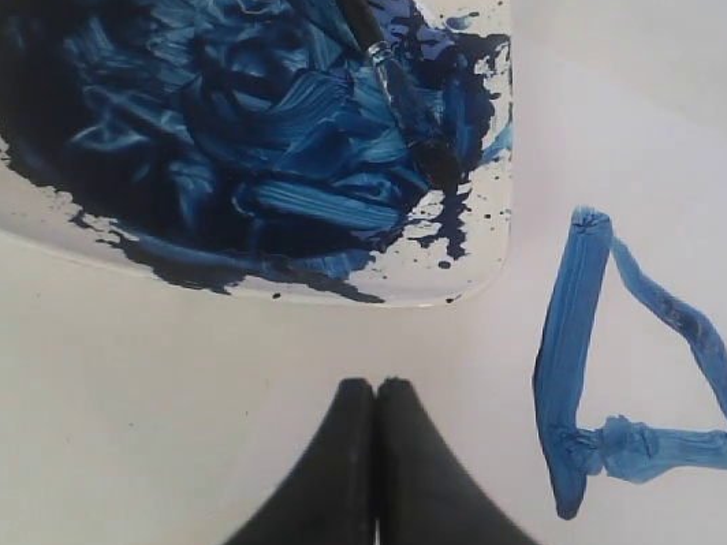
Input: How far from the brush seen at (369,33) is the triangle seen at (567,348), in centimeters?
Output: ~17.3 centimeters
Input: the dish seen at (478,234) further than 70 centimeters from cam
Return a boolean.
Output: false
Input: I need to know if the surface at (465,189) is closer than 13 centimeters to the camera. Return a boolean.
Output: false
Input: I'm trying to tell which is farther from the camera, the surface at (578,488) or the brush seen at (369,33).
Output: the brush seen at (369,33)
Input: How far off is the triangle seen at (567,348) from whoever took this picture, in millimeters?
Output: ~296 millimeters
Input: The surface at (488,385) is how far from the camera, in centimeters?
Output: ~28.0 centimeters
